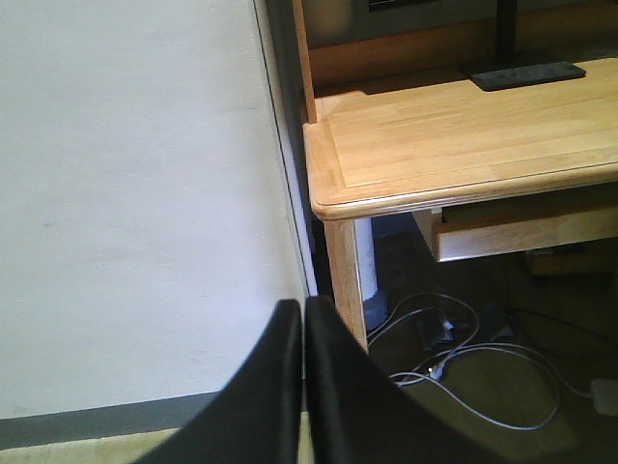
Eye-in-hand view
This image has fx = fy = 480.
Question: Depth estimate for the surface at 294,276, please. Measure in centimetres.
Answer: 97.1 cm.

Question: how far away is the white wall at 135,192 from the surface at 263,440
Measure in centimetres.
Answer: 85.6 cm.

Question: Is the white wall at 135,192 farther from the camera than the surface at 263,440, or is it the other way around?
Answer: The white wall at 135,192.

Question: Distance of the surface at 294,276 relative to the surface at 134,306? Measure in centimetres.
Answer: 33.9 cm.

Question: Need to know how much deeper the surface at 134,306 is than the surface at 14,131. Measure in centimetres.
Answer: 19.5 cm.

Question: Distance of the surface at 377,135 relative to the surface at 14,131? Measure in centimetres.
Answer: 59.4 cm.

